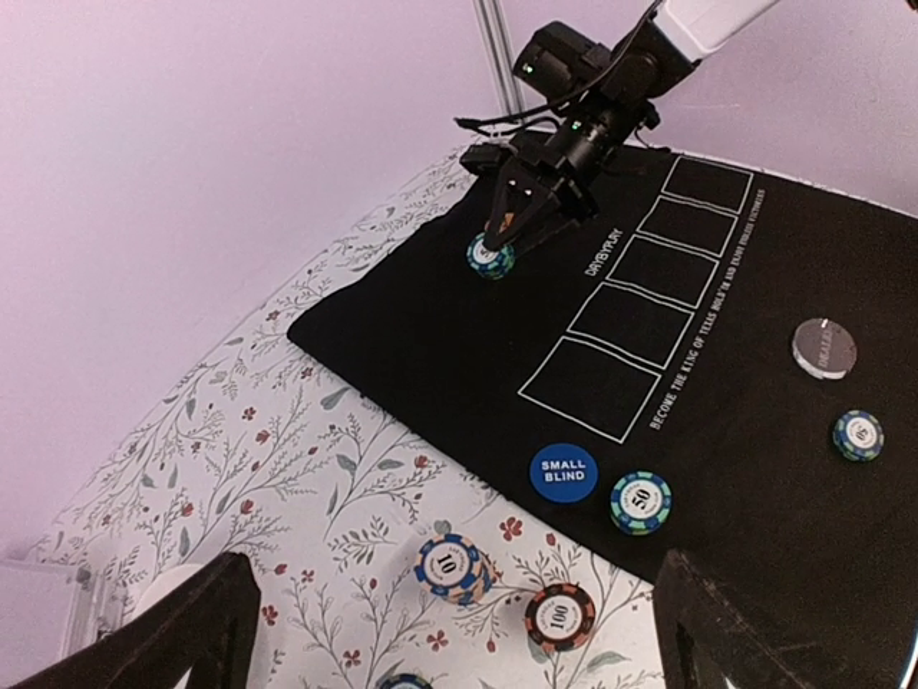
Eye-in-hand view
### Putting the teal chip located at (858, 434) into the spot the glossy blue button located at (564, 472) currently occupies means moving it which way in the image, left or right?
left

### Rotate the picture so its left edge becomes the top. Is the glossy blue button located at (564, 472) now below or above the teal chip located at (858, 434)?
above

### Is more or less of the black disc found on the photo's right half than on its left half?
more

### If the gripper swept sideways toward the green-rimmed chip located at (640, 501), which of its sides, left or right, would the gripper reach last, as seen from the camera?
right

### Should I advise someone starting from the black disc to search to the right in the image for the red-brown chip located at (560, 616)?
no

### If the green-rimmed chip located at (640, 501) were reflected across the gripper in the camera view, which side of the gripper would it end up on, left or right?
left

